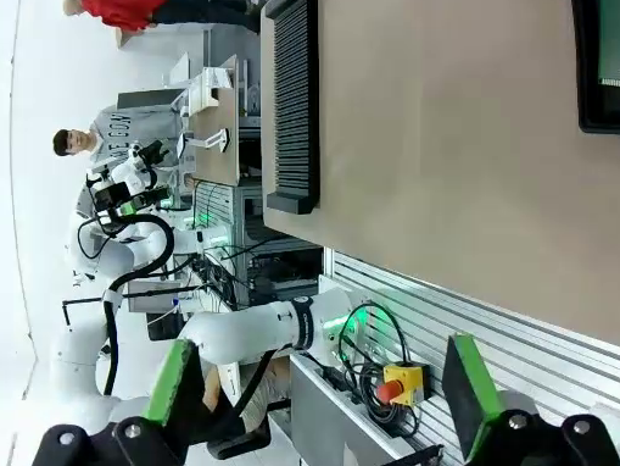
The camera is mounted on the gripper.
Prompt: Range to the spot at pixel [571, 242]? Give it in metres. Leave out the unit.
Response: 0.385

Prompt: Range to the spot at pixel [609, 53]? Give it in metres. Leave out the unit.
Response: 0.306

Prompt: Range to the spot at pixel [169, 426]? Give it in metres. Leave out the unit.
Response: 0.104

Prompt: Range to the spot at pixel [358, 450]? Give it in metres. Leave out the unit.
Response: 0.982

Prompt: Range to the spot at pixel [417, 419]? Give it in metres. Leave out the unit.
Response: 0.864

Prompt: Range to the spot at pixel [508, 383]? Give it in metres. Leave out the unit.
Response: 0.643

